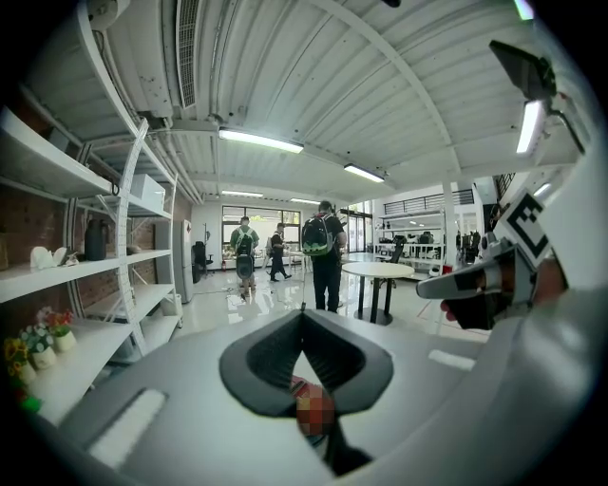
Query: Q: distance between the surface at [217, 246] and the surface at [279, 277], in metres?
Result: Roughly 2.64 m
Query: What's the depth of the surface at [188, 241] in this frame, in metres?
Result: Roughly 2.30 m
Query: I'm wondering how far the surface at [350, 311] is from the surface at [420, 150]. In metres, please.
Result: Roughly 3.26 m
Query: Work out whether the surface at [325, 156] or the surface at [350, 311] is the more distant one.
Result: The surface at [325, 156]
Query: Of the two, the surface at [279, 277] and the surface at [420, 150], which one is farther back?
Result: The surface at [279, 277]
